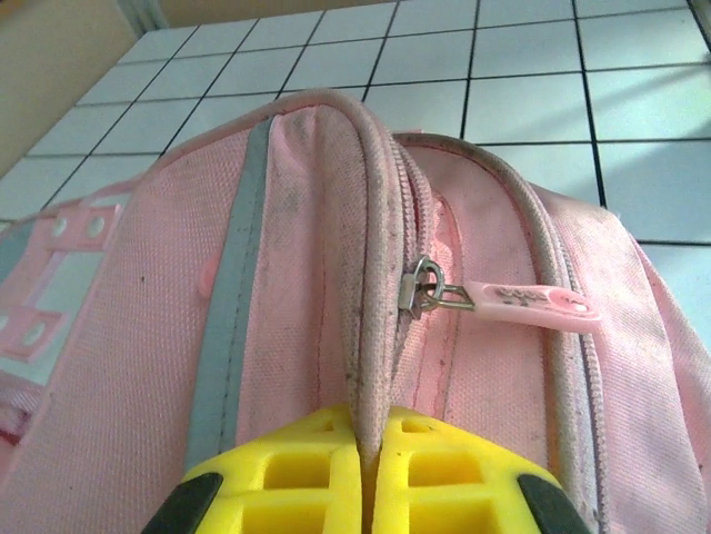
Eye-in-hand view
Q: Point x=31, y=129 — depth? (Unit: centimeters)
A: In camera coordinates, point x=31, y=129 has a depth of 54.8 cm.
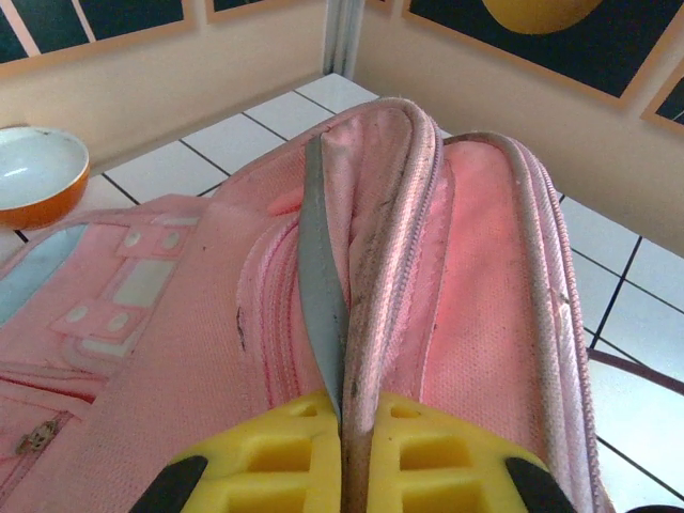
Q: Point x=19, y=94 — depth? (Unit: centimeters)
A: In camera coordinates, point x=19, y=94 has a depth of 39.4 cm.
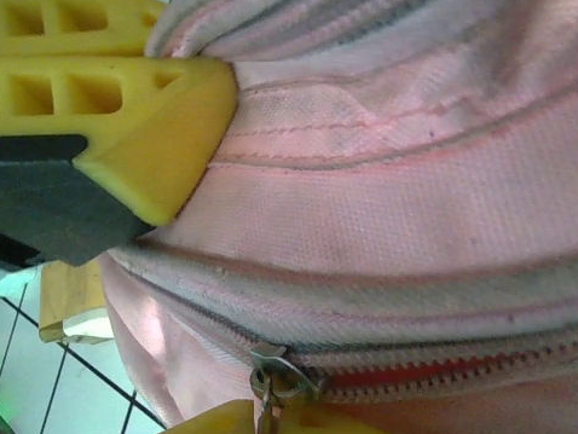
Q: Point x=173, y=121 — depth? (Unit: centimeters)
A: In camera coordinates, point x=173, y=121 has a depth of 9.7 cm.
